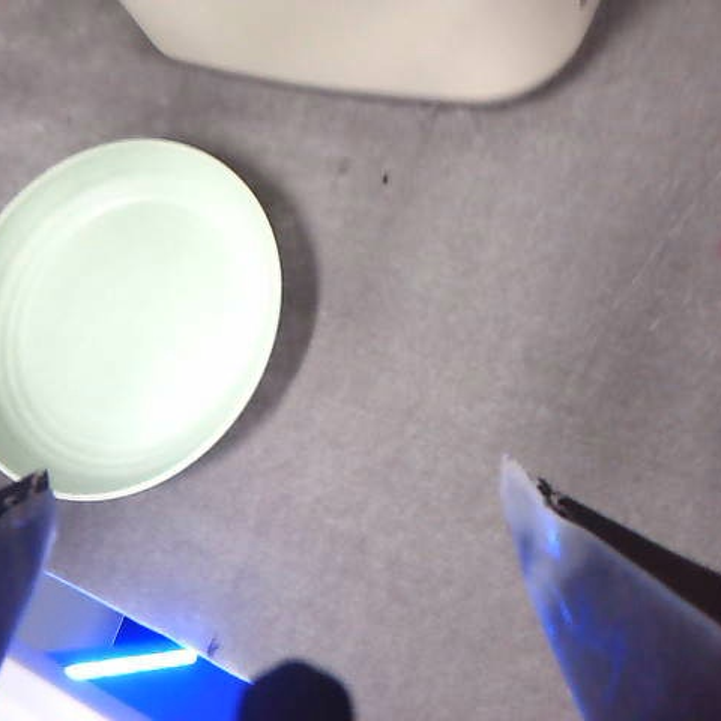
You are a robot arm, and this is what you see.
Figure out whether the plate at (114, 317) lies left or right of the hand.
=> Left.
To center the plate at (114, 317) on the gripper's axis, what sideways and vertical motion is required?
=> Left: 93 mm, down: 42 mm.
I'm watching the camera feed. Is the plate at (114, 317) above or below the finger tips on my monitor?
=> Above.
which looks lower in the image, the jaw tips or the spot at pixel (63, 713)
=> The spot at pixel (63, 713).
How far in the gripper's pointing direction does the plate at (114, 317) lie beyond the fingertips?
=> 242 mm.
